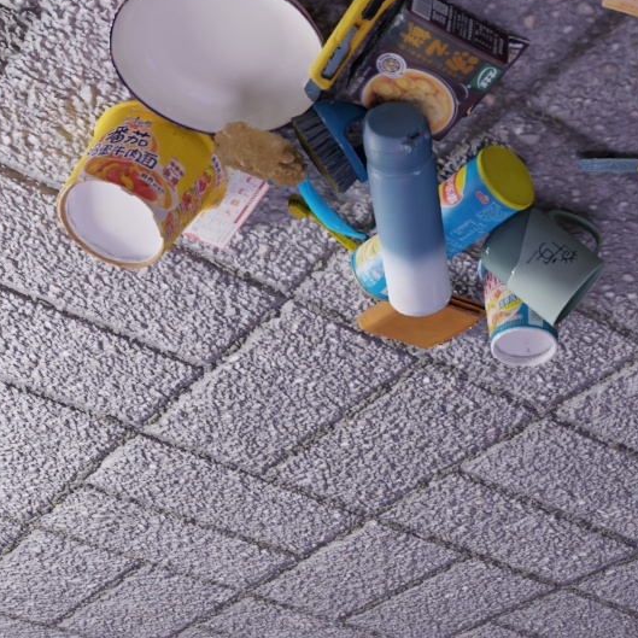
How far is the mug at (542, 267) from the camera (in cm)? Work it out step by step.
Edge pixels: (499, 224), (584, 296)
Real size across the view ≈ 11.4 cm
Size in pixels = √((584 - 499)² + (296 - 224)²) = 111 px
Focal length ≈ 1110 px
Depth = focal length · real size / size in pixels = 1110 · 11.4 / 111 = 114.0 cm
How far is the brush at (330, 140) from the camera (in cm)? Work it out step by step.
Edge pixels: (336, 99), (336, 192)
Real size across the view ≈ 8.6 cm
Size in pixels = 192 - 99 = 93 px
Depth = focal length · real size / size in pixels = 1110 · 8.6 / 93 = 102.6 cm
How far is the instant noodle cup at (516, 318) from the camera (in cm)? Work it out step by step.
Edge pixels: (477, 273), (557, 345)
Real size across the view ≈ 11.6 cm
Size in pixels = √((557 - 477)² + (345 - 273)²) = 108 px
Depth = focal length · real size / size in pixels = 1110 · 11.6 / 108 = 119.2 cm
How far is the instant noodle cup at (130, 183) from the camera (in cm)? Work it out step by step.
Edge pixels: (179, 126), (105, 262)
Real size across the view ≈ 14.7 cm
Size in pixels = √((179 - 105)² + (262 - 126)²) = 155 px
Depth = focal length · real size / size in pixels = 1110 · 14.7 / 155 = 105.3 cm
